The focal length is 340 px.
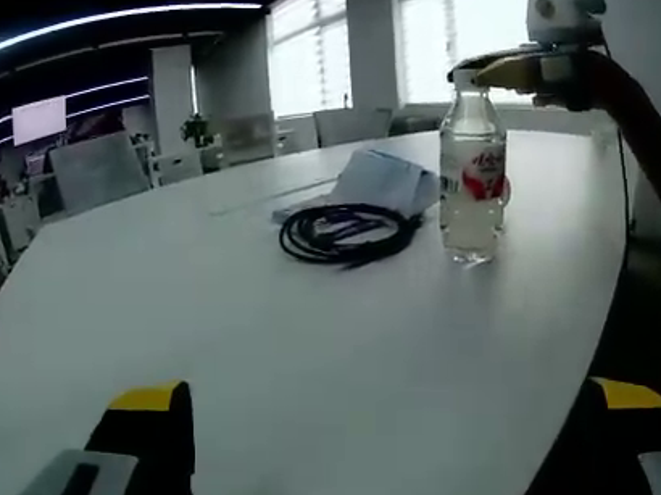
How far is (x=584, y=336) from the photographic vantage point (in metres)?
0.174

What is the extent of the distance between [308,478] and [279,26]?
19.262 feet

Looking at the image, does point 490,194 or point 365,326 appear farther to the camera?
point 490,194

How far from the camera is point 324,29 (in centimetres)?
390.5

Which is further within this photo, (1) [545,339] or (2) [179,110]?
(2) [179,110]

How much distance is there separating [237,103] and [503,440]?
6.494m

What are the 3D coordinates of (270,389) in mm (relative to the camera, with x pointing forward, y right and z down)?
(191, -39, 85)

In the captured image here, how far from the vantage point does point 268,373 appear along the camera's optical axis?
0.671 feet

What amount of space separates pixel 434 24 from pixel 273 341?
333.6cm

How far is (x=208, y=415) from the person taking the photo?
17.3 cm

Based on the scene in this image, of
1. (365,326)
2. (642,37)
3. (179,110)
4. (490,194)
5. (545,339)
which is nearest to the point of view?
(545,339)

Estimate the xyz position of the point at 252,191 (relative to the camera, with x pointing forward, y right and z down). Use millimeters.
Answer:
(694, -166, -114)

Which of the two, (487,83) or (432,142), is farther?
(432,142)

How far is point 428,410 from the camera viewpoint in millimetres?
159

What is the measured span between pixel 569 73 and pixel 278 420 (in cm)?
36.5

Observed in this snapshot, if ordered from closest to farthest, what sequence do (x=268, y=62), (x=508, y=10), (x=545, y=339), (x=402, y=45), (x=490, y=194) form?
(x=545, y=339) → (x=490, y=194) → (x=508, y=10) → (x=402, y=45) → (x=268, y=62)

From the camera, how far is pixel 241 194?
682mm

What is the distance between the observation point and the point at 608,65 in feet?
0.745

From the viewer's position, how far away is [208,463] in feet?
0.463

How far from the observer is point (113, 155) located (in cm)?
123.9

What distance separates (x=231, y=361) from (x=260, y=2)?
233.30 inches

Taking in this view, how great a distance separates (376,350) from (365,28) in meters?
3.959

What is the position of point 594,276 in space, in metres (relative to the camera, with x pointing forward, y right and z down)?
(0.230, 0.225, 0.030)
